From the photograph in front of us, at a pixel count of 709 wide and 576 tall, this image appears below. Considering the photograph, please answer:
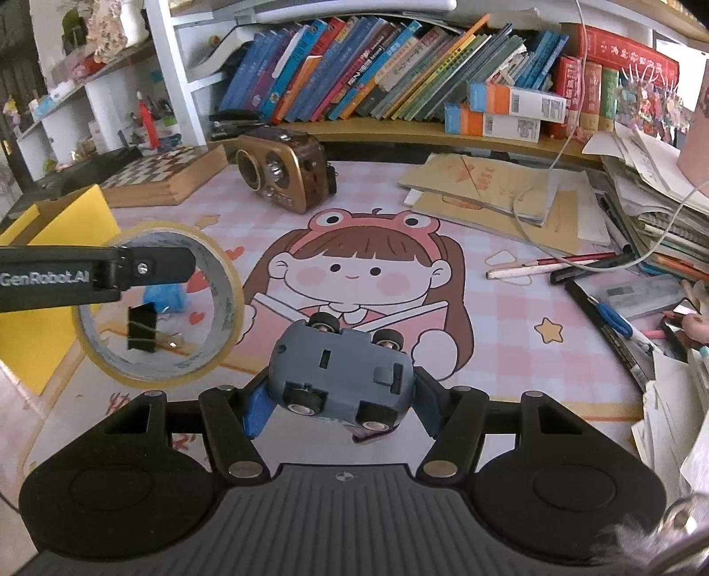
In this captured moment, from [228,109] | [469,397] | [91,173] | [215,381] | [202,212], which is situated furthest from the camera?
[91,173]

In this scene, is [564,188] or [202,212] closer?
[564,188]

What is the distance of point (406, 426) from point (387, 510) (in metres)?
0.150

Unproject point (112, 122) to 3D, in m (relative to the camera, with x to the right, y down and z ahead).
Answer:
(-0.649, -0.486, 0.671)

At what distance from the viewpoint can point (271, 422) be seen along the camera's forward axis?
0.198m

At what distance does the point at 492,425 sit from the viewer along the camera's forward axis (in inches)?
3.18

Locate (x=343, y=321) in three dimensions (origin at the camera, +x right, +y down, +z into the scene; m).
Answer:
(0.001, 0.020, 0.253)

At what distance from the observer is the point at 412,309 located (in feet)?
0.826

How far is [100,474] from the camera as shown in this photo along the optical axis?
0.045 m

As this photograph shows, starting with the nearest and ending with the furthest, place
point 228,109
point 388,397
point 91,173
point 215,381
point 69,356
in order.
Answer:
point 388,397
point 215,381
point 69,356
point 228,109
point 91,173

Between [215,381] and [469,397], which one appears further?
[215,381]

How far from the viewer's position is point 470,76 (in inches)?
15.42

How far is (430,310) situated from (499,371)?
73 millimetres

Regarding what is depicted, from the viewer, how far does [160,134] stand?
1.956ft

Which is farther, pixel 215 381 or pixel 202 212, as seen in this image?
pixel 202 212

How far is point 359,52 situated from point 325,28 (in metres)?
0.073

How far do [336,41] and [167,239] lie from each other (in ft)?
1.563

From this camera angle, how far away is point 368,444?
0.181 meters

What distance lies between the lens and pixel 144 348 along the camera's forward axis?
24.5 cm

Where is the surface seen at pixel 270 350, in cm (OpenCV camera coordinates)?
(-5.3, 4.1, 24.1)

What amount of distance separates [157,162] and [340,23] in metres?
0.407

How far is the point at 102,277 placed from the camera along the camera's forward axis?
92 millimetres

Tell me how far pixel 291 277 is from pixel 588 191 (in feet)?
1.270
